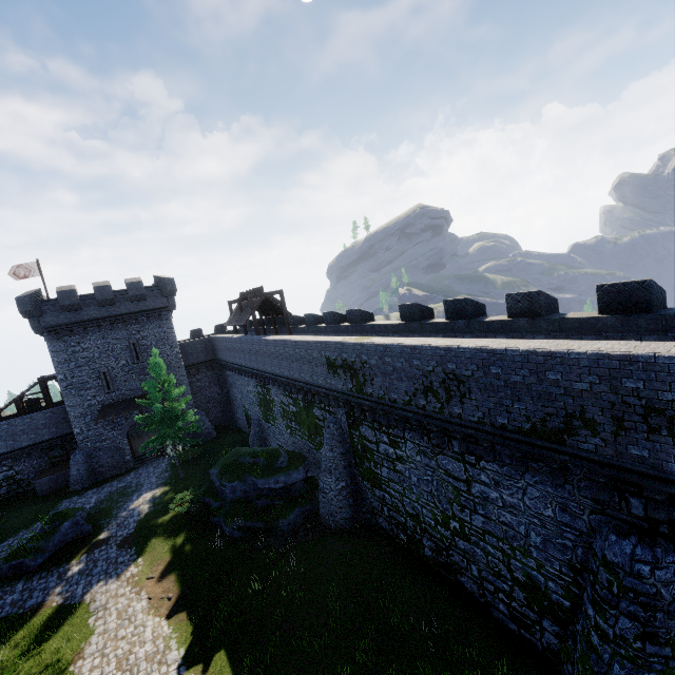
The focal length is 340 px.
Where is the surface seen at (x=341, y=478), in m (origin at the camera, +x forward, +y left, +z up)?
(18.33, -0.20, -7.65)

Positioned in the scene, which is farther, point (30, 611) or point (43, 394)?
point (43, 394)

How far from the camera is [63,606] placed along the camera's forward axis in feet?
54.0

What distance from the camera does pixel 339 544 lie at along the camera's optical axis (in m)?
17.2

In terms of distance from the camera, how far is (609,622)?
781 cm

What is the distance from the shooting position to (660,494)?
710 centimetres

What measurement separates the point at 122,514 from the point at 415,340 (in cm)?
2433

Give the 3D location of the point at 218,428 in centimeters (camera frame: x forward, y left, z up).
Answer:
(3788, 1332, -1024)

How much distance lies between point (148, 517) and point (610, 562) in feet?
81.7

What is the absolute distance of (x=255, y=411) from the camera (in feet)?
104

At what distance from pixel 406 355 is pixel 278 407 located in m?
16.3

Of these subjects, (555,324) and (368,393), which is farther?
(368,393)

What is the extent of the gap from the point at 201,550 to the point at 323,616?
8.54 m

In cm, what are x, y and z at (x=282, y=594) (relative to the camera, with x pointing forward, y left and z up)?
(1490, 244, -1134)

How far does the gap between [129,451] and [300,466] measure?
20430 millimetres

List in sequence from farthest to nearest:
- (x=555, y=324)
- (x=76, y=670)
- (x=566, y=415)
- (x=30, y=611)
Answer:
1. (x=30, y=611)
2. (x=76, y=670)
3. (x=555, y=324)
4. (x=566, y=415)

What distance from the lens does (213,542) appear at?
744 inches

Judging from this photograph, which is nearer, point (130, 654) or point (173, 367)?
point (130, 654)

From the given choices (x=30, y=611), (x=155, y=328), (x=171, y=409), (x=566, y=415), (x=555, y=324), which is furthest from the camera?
(x=155, y=328)

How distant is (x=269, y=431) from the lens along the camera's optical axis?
97.4 ft

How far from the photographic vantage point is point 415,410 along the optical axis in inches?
493

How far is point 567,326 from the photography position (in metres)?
11.3

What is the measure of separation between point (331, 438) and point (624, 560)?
13.0 metres
